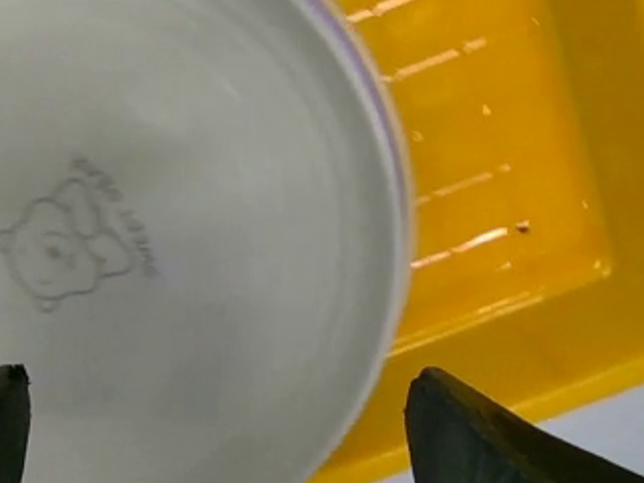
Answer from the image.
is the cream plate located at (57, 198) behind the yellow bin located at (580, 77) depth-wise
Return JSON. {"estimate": false}
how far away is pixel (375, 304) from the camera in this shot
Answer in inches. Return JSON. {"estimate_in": 8.9}
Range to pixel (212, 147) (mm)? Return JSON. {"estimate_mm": 225}
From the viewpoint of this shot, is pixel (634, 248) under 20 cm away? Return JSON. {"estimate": false}
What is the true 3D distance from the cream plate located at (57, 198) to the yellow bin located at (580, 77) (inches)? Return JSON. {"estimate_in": 7.6}
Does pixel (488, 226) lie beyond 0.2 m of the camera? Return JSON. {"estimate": true}
